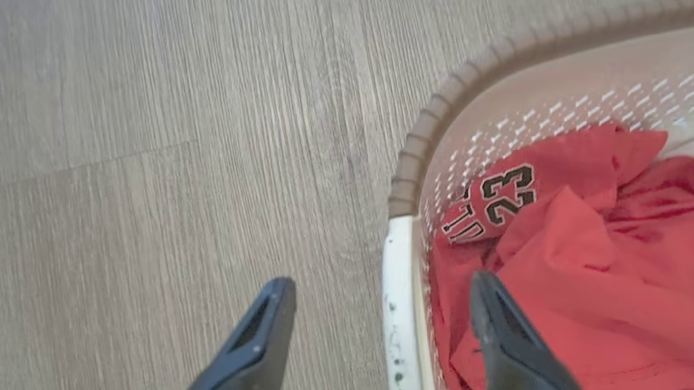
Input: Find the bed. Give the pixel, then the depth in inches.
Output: No bed visible.
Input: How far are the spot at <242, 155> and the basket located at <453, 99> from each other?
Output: Approximately 8.5 inches.
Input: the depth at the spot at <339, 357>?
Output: Approximately 12.0 inches.
